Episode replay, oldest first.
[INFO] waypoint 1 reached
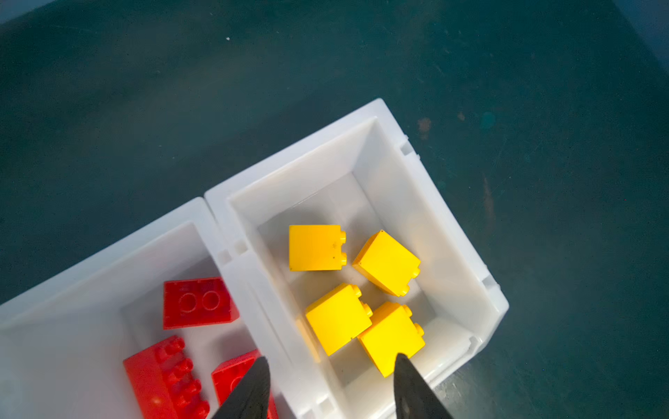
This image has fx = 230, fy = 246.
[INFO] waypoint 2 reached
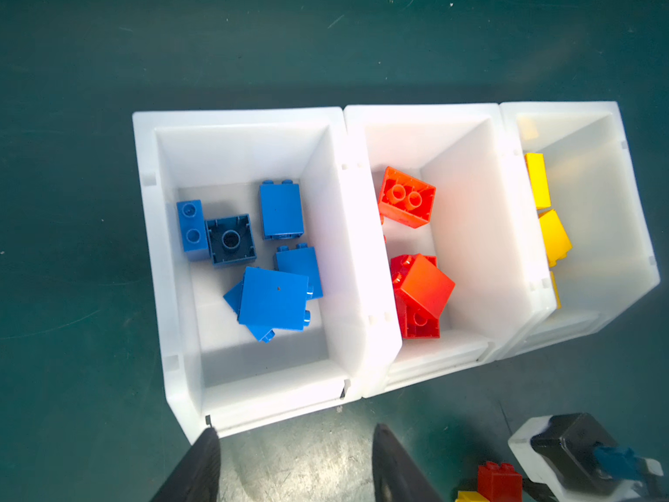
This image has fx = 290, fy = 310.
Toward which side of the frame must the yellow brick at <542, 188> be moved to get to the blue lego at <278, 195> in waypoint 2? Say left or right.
Left
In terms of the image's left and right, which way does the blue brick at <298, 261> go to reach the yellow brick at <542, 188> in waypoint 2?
Right
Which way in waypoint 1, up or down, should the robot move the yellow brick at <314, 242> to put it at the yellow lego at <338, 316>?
Down
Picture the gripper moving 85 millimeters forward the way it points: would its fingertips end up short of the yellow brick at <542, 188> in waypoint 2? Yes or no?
Yes
